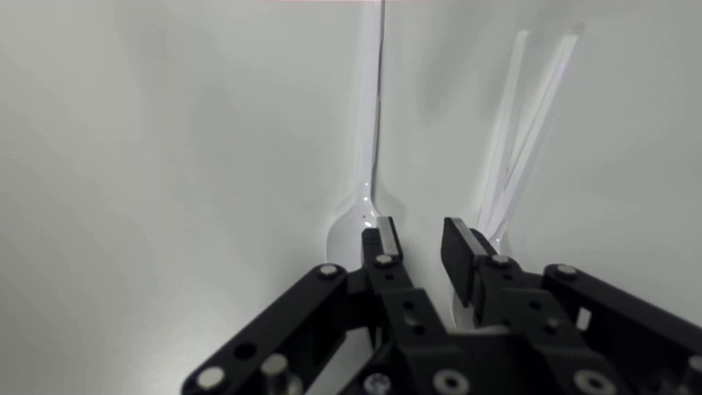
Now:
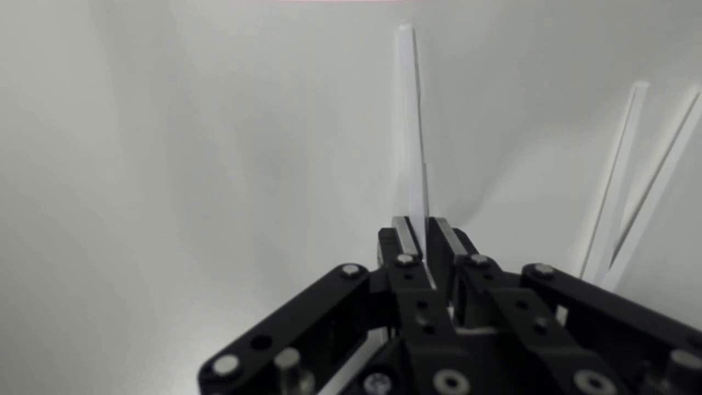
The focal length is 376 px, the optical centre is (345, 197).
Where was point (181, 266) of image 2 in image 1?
[142, 201]
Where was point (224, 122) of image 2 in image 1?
[172, 67]
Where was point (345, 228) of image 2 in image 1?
[285, 162]
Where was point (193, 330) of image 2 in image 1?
[157, 260]
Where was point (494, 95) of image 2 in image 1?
[406, 41]
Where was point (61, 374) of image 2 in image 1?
[37, 306]
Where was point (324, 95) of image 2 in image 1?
[260, 42]
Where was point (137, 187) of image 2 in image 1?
[97, 128]
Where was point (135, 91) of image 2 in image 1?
[89, 38]
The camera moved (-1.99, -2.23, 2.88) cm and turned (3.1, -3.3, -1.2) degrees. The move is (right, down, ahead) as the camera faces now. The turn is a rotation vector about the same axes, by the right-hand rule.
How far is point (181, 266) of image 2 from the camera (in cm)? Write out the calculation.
Same point in image 1: (142, 201)
Lens distortion: small
With the camera's turn undone = (142, 201) rotated by (-3.1, 3.3, 1.2) degrees = (169, 217)
Parallax in y = 217 - 266 = -49 px
Pixels from centre = 217 - 197 = 20 px
Depth = (focal length · move down - pixels from centre · move ahead) / parallax = (376 · (-2.23) - 20 · 2.88) / (-49) = (-838.48 - 57.6) / (-49) = -896.08 / (-49) = 18.3 cm
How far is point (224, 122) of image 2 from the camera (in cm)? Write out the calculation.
Same point in image 1: (172, 67)
Lens distortion: small
With the camera's turn undone = (172, 67) rotated by (-3.1, 3.3, 1.2) degrees = (203, 89)
Parallax in y = 89 - 122 = -33 px
Pixels from centre = 89 - 197 = -108 px
Depth = (focal length · move down - pixels from centre · move ahead) / parallax = (376 · (-2.23) - (-108) · 2.88) / (-33) = (-838.48 - (-311.04)) / (-33) = -527.44 / (-33) = 16.0 cm
